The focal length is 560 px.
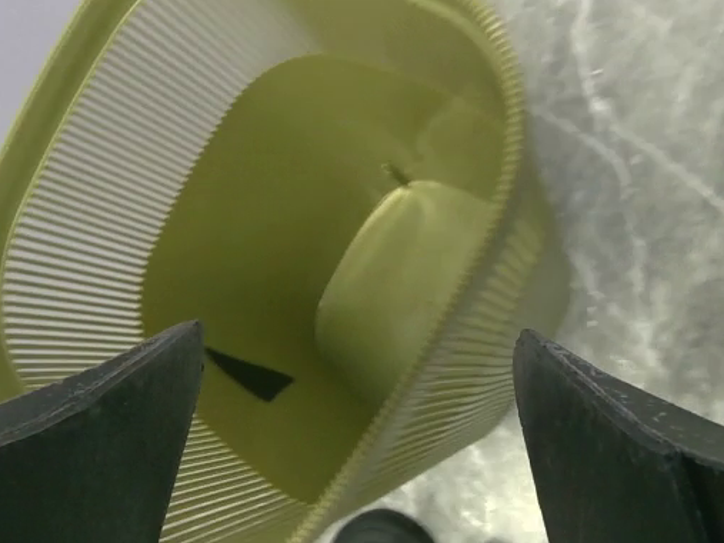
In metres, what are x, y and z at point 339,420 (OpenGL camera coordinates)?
(-0.017, -0.111, -0.417)

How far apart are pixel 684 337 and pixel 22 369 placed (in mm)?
412

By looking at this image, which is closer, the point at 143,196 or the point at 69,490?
the point at 69,490

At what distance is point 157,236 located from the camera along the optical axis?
36.3cm

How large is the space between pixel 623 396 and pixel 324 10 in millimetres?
227

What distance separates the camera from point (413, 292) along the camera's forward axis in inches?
19.45

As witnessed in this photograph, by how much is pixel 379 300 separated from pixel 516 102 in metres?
0.356

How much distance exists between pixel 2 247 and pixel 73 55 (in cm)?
10.6

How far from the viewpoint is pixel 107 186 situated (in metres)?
0.328

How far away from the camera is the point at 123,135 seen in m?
0.321

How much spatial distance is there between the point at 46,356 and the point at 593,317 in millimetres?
363

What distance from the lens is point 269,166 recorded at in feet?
1.331

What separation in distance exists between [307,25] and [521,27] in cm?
28.3

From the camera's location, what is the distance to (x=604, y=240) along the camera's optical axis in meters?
0.426

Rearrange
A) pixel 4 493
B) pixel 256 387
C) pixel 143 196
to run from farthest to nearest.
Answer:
pixel 256 387 > pixel 143 196 > pixel 4 493

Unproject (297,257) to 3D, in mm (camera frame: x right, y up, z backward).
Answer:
(-54, 12, -476)

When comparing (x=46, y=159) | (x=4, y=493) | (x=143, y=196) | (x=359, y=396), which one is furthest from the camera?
(x=359, y=396)

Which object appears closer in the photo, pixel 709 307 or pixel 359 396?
pixel 709 307

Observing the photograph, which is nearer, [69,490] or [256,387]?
[69,490]

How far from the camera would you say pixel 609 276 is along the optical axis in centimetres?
42.0

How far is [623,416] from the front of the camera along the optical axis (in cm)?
8.6

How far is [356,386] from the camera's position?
49.7cm

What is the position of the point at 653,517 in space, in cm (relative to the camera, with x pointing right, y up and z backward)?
(3.8, -3.2, -7.2)
